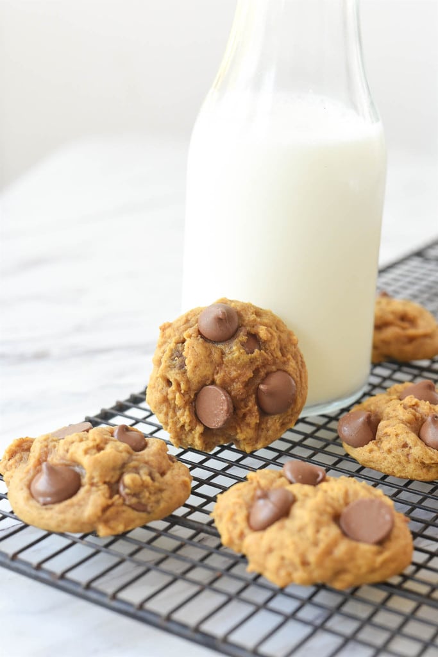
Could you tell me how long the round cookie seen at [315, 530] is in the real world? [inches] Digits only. 2.3
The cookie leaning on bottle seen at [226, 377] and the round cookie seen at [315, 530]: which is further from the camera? cookie leaning on bottle
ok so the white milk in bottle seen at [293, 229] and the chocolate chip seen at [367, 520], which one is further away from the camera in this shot white milk in bottle
